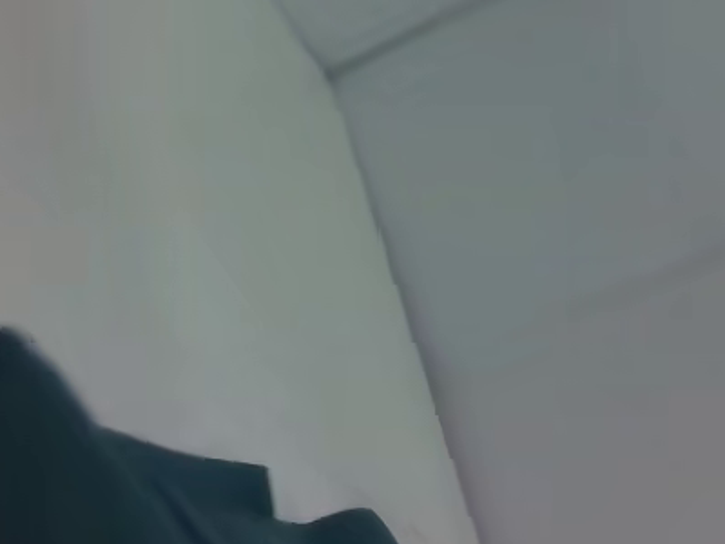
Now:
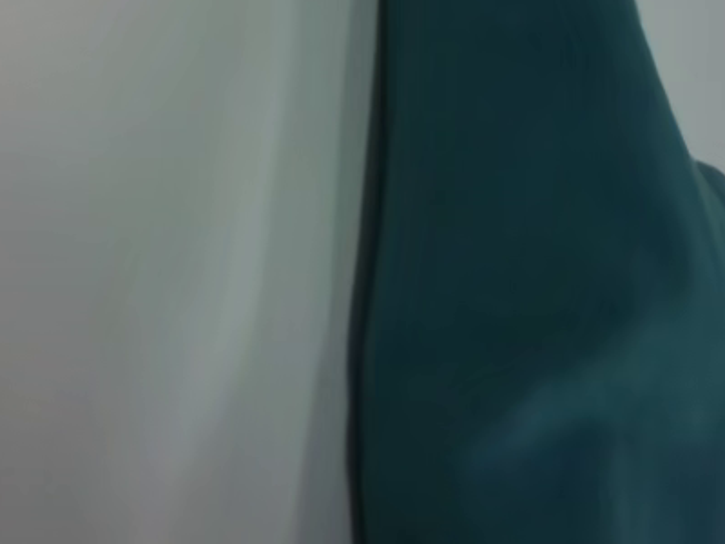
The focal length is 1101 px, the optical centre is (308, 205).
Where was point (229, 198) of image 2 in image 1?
out of view
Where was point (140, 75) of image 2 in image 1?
out of view
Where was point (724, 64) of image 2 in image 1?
[286, 275]
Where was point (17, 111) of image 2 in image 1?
out of view
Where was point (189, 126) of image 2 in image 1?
out of view
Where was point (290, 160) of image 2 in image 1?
out of view
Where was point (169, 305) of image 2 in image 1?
out of view
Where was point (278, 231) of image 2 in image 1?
out of view
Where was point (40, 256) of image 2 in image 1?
out of view
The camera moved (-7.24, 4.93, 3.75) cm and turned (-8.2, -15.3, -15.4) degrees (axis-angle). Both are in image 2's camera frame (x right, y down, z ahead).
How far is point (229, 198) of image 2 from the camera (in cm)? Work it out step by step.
In image 1: out of view, so can't triangulate
Depth ≈ 19.3 cm
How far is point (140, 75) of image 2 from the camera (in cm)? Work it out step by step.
In image 1: out of view, so can't triangulate
Depth ≈ 17.6 cm
